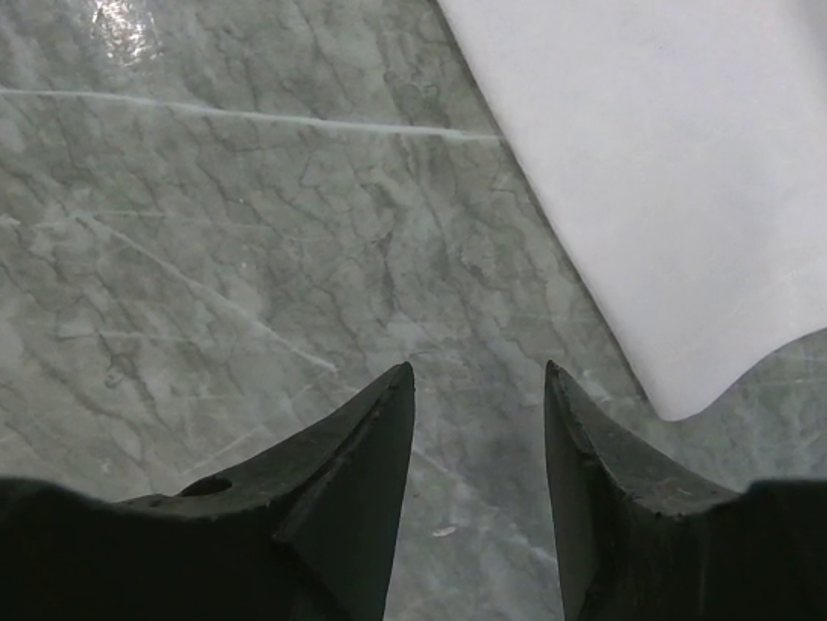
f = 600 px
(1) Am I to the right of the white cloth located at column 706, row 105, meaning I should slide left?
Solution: Nope
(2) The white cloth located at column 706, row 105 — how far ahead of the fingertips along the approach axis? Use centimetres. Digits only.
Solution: 10.3
